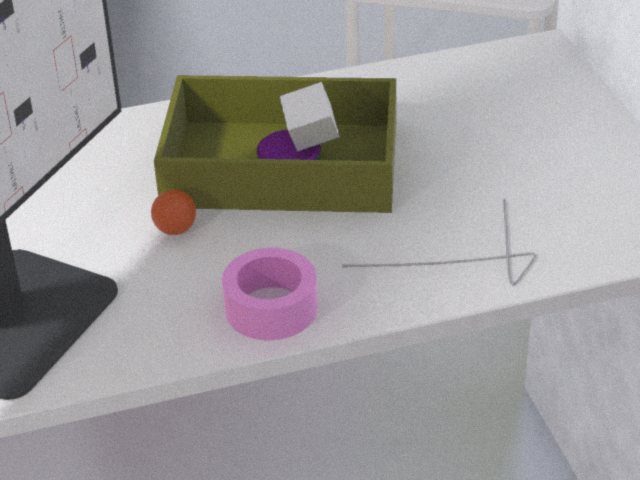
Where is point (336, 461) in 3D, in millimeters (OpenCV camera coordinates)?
(29, 394, 2514)

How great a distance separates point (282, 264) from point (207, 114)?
37.0cm

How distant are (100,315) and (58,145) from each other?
0.675 feet

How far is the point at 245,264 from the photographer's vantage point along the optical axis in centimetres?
166.0

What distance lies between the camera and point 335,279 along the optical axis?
1708 millimetres

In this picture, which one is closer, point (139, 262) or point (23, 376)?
point (23, 376)

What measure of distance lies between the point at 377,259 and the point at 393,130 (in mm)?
186

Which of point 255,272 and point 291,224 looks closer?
point 255,272

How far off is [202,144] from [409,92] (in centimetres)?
31.3

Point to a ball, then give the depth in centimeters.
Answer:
(173, 212), 174.5 centimeters

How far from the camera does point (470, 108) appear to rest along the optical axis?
198.5 centimetres

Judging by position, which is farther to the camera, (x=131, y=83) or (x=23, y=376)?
(x=131, y=83)

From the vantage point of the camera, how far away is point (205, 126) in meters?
1.964

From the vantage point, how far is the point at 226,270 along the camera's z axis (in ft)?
5.421

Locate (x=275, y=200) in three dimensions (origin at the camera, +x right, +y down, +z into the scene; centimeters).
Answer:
(-5.7, -5.0, 180.6)

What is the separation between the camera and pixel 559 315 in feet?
7.852

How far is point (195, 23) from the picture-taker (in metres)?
3.713

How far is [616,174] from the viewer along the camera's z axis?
1856 mm
